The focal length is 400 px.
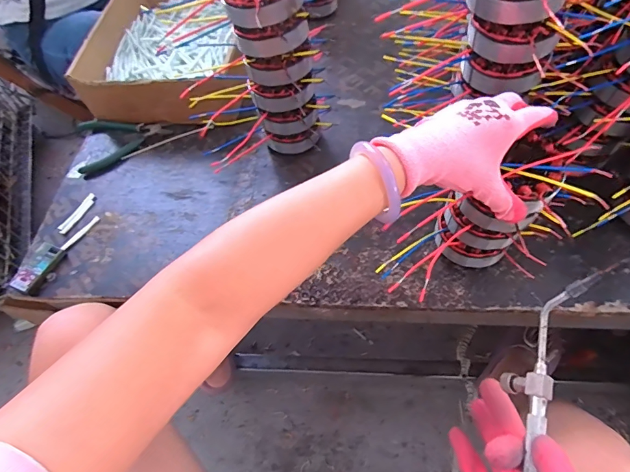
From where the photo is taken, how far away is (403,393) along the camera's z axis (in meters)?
0.926

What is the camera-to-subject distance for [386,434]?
0.897 meters

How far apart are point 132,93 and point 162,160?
4.14 inches

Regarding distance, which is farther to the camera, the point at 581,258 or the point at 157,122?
the point at 157,122

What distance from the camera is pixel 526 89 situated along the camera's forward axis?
42.1 cm

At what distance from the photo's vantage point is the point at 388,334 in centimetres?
100.8

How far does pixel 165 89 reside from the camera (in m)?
0.614

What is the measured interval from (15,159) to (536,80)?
143.5cm

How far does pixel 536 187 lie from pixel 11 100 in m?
1.636

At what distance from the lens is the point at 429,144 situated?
0.310m

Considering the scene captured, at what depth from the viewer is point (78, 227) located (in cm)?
56.9

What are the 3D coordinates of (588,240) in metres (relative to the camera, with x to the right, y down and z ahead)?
(0.345, 0.005, 0.494)

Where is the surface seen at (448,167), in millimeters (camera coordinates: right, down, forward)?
(106, -54, 314)

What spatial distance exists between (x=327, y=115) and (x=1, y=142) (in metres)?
1.135

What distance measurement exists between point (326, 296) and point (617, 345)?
657mm

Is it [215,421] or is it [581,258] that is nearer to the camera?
[581,258]

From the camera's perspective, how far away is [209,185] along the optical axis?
594mm

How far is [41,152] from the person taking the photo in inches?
60.28

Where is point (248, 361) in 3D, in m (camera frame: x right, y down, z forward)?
(-0.141, 0.267, 0.859)

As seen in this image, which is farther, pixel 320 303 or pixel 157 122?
pixel 157 122

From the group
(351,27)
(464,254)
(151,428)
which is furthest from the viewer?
(351,27)

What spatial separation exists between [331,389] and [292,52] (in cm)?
75.2

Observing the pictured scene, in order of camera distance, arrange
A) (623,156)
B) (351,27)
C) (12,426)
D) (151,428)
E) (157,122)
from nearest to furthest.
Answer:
(12,426) → (151,428) → (623,156) → (157,122) → (351,27)
